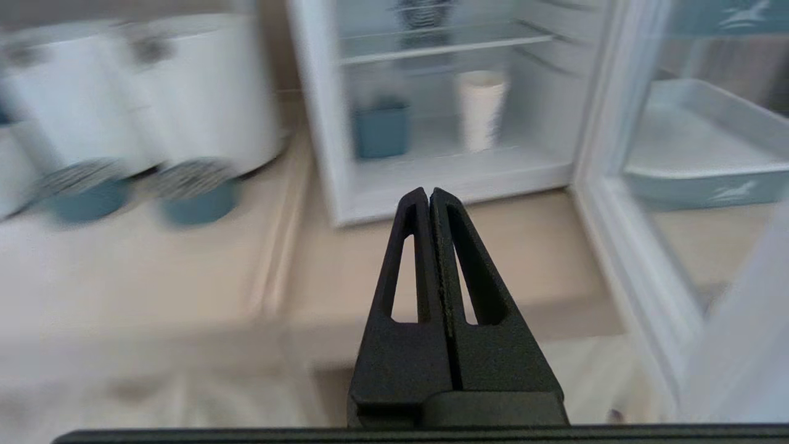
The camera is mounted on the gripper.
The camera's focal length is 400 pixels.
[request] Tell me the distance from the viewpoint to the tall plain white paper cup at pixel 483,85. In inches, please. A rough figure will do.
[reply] 22in
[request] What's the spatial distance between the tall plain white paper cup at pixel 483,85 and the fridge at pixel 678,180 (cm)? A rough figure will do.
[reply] 29cm
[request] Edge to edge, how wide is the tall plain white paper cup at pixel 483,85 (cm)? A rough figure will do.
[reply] 6cm
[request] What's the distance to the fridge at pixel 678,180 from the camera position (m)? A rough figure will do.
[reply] 0.52m
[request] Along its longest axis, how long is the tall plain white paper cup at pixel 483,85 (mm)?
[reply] 111mm
